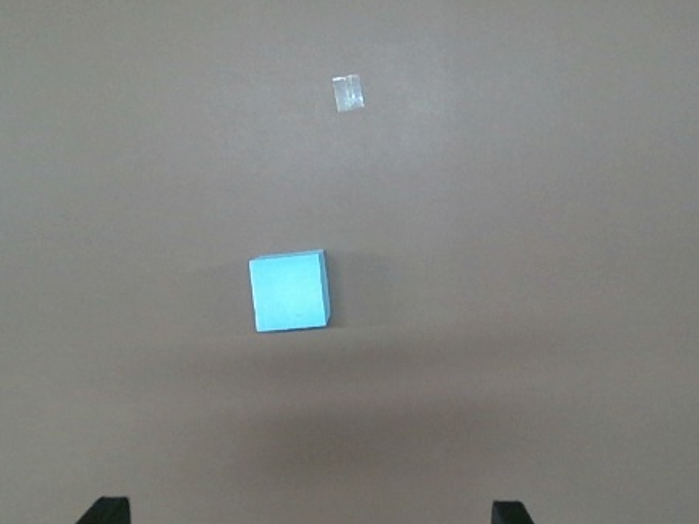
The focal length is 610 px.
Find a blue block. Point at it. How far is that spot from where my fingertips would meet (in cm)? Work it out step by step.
Where the fingertips would meet: pixel (313, 512), depth ≈ 16.4 cm
Blue block: pixel (289, 281), depth ≈ 52.5 cm
Ahead = object depth - fingertip depth = 52.5 - 16.4 = 36.1 cm
Right of the fingertips ≈ -4.3 cm
Down from the fingertips ≈ -6.2 cm
Total distance = √(ahead² + right² + down²) = √(36.1² + (-4.3)² + (-6.2)²) = 36.9 cm
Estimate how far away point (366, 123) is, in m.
0.547
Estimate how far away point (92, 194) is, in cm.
56.3
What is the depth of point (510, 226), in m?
0.555
